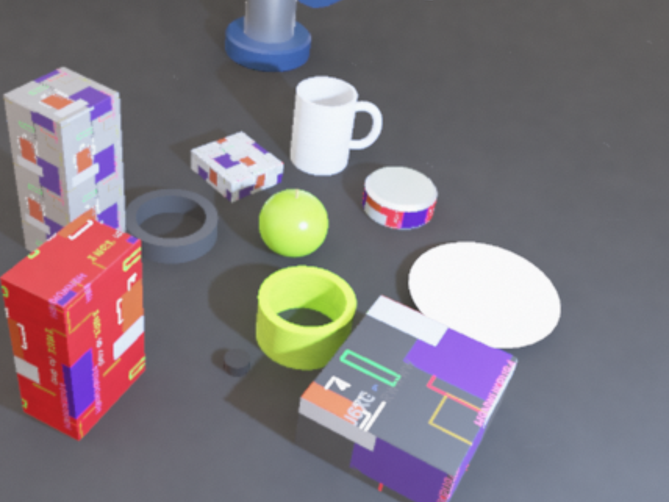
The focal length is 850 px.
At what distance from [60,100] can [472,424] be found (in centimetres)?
46.6

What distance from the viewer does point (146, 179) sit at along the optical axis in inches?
39.75

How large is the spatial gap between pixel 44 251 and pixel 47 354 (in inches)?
3.19

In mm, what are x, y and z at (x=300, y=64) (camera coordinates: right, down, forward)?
(-50, -277, 1260)

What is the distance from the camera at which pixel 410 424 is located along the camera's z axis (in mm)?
693

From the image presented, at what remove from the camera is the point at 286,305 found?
867 mm

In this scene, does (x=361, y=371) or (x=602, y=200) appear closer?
(x=361, y=371)

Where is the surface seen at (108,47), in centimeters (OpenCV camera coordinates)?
(-33.4, -30.1, 124.4)

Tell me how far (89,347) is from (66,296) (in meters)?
0.07

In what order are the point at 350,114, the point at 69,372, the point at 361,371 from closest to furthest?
the point at 69,372
the point at 361,371
the point at 350,114

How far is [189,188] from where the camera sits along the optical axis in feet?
3.30

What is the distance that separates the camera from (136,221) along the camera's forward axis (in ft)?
3.04

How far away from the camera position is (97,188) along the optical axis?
83.2cm

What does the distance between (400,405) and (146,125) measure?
57.1 centimetres

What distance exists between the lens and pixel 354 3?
1.46 m

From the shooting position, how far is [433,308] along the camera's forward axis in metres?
0.88
